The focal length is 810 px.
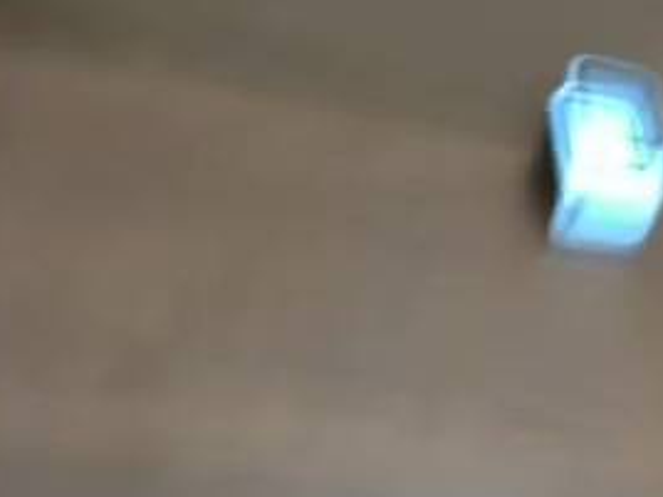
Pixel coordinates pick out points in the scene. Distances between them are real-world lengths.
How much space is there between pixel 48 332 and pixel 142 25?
363mm

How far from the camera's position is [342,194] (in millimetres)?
612

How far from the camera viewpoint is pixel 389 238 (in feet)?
1.900

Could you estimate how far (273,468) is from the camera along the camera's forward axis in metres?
0.426

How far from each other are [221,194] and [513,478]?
0.939ft

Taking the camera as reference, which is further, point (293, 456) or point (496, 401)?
point (496, 401)

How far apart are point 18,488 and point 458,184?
381mm

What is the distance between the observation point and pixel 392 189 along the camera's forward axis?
0.627 m

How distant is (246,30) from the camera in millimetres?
779

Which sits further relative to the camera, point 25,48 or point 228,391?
point 25,48

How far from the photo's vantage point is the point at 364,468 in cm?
43.2

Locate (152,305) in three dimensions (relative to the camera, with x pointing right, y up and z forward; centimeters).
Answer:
(-10.2, -3.4, 50.1)

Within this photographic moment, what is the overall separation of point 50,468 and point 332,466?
0.135m

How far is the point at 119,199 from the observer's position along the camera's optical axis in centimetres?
57.0

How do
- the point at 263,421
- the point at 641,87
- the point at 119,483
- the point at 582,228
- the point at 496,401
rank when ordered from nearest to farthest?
the point at 119,483, the point at 263,421, the point at 496,401, the point at 582,228, the point at 641,87

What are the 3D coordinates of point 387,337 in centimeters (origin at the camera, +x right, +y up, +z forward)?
(3.6, -5.6, 50.6)

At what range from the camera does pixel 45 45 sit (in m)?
0.699

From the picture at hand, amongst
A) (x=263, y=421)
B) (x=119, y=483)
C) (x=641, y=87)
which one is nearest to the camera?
(x=119, y=483)

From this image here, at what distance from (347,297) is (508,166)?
0.226 metres

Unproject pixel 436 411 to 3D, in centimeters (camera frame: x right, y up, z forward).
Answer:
(6.2, -9.6, 46.7)

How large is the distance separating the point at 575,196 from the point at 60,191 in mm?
354

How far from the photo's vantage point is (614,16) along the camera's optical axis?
0.714 metres

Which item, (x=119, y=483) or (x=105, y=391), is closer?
(x=119, y=483)
